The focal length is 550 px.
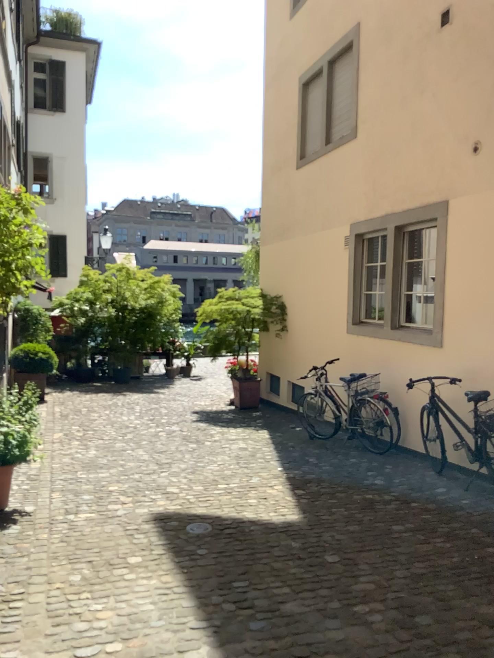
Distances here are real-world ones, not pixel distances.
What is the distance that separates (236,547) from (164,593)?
0.73 meters

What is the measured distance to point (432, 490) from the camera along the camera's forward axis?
196 inches

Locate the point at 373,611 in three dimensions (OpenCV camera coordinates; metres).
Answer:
(0.63, 1.44, 2.77)

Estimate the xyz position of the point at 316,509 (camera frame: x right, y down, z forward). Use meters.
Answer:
(0.55, 1.45, 4.36)

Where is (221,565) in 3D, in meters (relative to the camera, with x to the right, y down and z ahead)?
(-0.16, 1.43, 3.28)

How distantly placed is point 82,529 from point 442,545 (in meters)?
2.49

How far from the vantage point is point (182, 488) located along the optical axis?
4.83 m

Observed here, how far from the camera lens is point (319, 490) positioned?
4.86 meters

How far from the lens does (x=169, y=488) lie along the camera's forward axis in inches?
190

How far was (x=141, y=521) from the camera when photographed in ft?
13.2

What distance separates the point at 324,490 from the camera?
4871mm

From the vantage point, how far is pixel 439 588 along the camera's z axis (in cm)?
302

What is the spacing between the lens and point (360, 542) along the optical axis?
370 cm

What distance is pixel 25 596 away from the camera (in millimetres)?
2887
